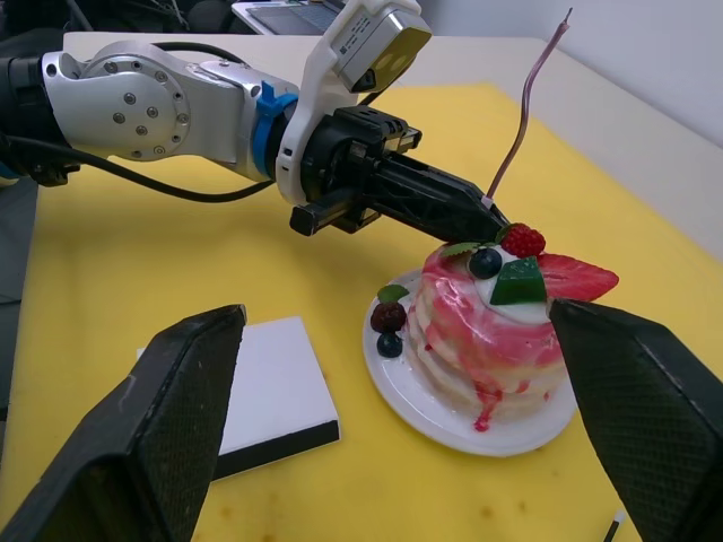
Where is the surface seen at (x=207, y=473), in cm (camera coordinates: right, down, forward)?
(-2.8, 3.7, 7.9)

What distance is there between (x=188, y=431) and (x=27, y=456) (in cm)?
17.1

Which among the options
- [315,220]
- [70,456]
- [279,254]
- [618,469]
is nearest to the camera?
[70,456]

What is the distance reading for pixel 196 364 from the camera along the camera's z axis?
0.244ft

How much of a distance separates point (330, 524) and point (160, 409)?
6.07 inches

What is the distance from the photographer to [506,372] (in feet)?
0.64

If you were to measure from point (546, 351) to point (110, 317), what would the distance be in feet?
0.73

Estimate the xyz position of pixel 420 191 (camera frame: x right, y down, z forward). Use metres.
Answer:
(0.029, -0.036, 0.213)

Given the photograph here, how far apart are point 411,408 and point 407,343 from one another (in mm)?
34

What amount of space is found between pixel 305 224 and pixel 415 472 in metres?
0.13

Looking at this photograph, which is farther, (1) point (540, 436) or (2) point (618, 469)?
(1) point (540, 436)

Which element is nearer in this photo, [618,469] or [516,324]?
[618,469]

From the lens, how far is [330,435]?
0.690 feet

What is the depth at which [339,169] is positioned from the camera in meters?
0.22

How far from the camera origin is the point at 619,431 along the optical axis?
7.6 centimetres

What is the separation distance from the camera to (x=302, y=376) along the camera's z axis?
22.7cm

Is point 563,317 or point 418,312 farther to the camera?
point 418,312

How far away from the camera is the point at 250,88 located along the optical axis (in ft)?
0.75

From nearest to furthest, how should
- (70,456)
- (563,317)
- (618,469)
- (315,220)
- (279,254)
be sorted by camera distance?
(70,456) → (618,469) → (563,317) → (315,220) → (279,254)

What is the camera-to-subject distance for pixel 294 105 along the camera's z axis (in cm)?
23.3

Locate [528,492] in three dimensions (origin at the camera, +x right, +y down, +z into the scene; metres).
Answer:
(0.080, 0.108, 0.209)

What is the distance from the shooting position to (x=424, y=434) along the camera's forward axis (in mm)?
218

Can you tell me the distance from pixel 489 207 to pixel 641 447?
0.507 ft
